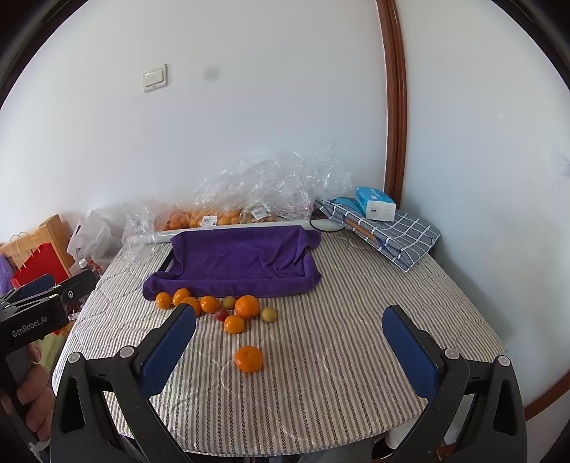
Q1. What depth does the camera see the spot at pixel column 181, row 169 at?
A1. roughly 64.0 centimeters

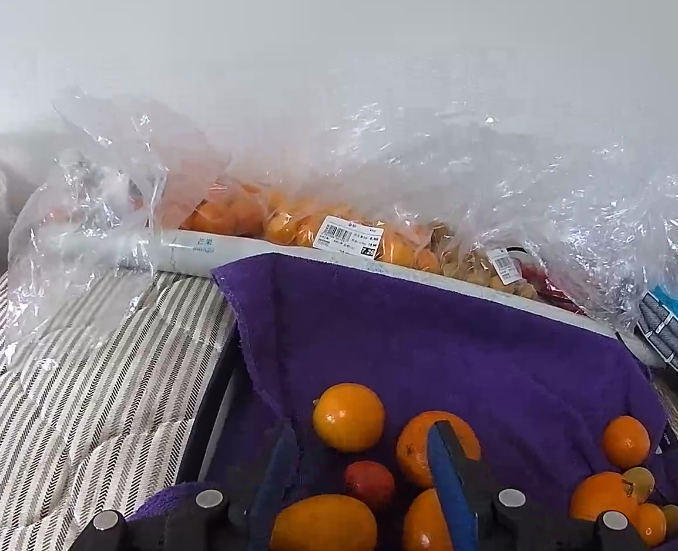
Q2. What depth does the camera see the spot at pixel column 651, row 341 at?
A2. roughly 29.8 centimeters

